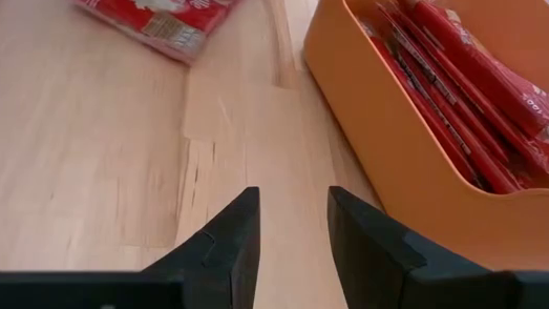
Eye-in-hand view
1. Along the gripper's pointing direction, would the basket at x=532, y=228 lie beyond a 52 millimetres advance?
Nope
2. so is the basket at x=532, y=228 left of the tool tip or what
Nope
